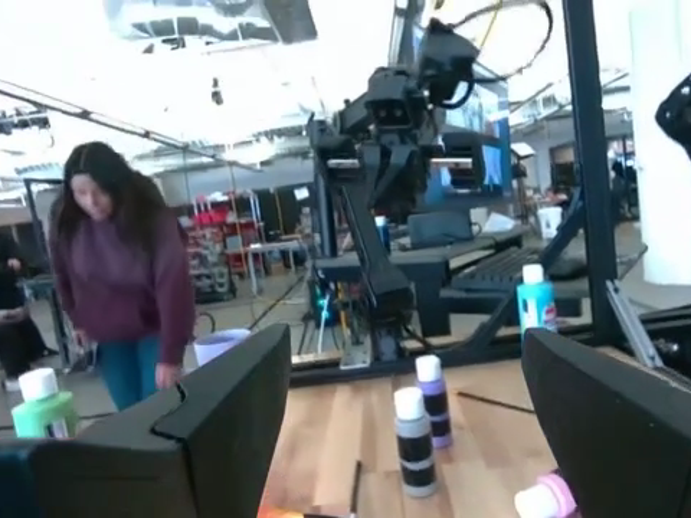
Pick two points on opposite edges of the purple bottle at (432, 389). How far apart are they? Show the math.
Real span ≈ 10.2 cm
Opposite edges: (425, 355), (446, 446)
Span in the image = √((446 − 425)² + (446 − 355)²) = 93 px
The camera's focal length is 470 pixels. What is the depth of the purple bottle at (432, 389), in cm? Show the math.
Distance = focal length × real span / span in the image = 470 × 10.2 / 93 = 51.5 cm
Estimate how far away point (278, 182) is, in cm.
437.5
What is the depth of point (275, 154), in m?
4.339
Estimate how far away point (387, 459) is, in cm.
50.1
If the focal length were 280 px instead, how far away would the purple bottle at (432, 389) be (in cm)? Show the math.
Distance = focal length × real span / span in the image = 280 × 10.2 / 93 = 30.7 cm
